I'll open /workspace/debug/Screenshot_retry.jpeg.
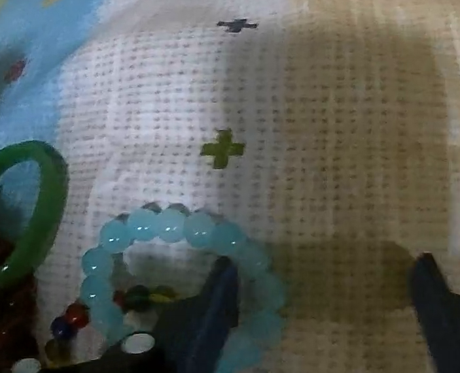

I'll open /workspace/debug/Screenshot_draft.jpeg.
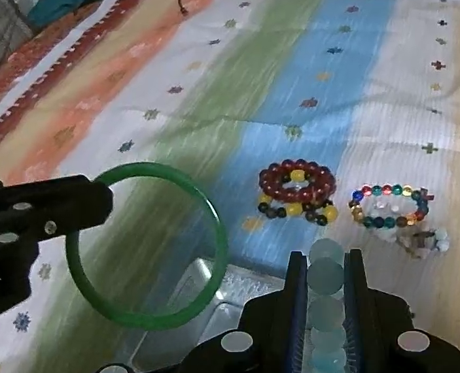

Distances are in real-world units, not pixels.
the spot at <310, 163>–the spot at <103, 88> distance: 362 mm
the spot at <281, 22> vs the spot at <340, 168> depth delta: 219 mm
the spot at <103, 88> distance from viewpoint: 584 mm
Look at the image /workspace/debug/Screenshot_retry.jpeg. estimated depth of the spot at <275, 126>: 142 mm
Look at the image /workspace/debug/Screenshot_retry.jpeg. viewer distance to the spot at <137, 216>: 146 mm
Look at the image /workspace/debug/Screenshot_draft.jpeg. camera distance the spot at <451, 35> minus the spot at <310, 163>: 98 mm
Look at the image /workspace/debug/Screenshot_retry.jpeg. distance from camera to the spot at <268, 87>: 147 mm
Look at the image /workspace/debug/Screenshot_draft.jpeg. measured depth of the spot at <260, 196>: 377 mm
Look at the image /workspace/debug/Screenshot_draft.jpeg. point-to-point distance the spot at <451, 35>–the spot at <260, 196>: 376 mm
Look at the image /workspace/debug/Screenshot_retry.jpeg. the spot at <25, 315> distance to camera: 148 mm
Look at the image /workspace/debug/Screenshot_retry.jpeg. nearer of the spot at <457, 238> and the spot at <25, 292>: the spot at <457, 238>
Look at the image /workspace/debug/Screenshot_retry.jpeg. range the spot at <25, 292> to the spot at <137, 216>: 63 mm
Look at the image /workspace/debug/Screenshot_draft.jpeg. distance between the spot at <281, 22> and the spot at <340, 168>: 325 mm
